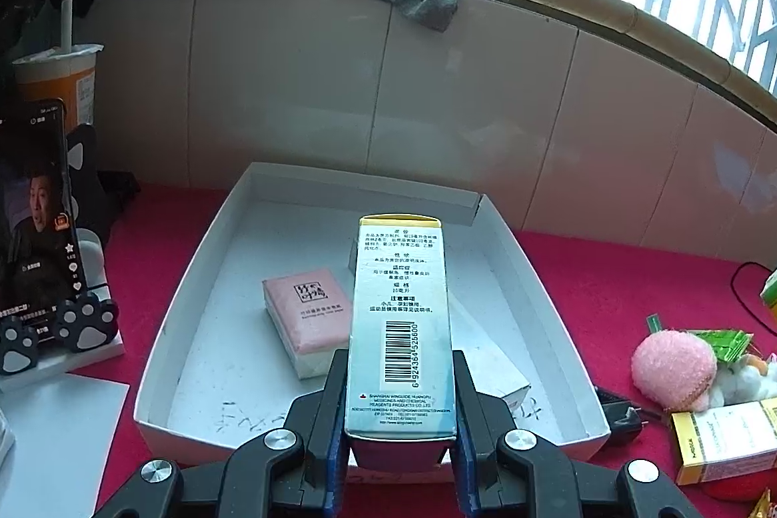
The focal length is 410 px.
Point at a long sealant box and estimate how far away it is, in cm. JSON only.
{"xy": [399, 389], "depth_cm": 9.0}
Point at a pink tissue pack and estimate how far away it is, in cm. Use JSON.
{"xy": [310, 310], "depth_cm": 24.9}
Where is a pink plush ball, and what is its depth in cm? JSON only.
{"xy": [673, 365], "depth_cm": 25.1}
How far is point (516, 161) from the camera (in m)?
0.43
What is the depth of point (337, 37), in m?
0.35
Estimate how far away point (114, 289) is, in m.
0.26
